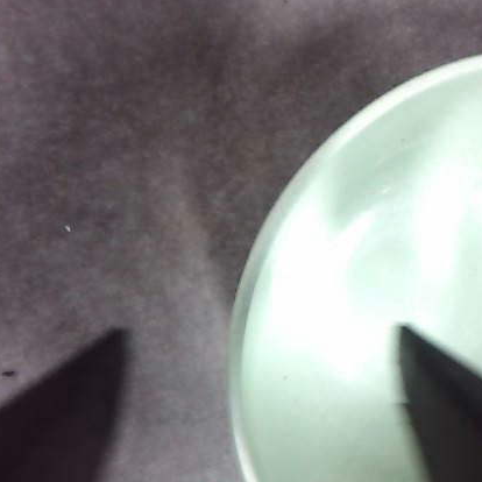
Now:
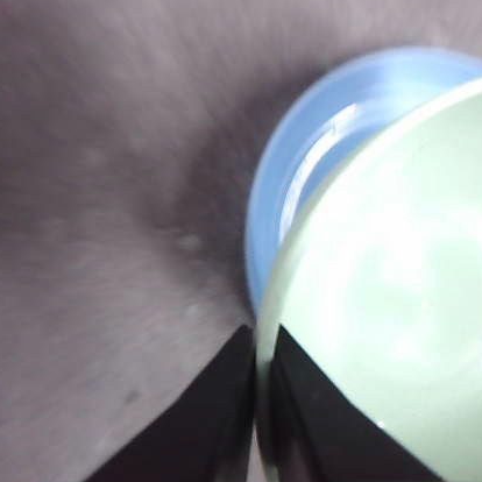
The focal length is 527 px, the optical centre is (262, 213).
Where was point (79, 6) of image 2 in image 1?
out of view
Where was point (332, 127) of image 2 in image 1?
out of view
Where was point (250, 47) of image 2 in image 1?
out of view
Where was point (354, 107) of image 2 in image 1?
out of view
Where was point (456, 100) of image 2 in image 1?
moved
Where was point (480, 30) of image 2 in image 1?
out of view
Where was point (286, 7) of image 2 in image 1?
out of view
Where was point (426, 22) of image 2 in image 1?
out of view
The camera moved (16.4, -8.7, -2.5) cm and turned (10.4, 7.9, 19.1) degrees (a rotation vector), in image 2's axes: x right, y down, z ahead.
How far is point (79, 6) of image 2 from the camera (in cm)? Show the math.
In image 1: out of view, so can't triangulate
Estimated depth ≈ 24.8 cm
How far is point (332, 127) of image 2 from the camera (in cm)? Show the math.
In image 1: out of view, so can't triangulate
Estimated depth ≈ 26.3 cm
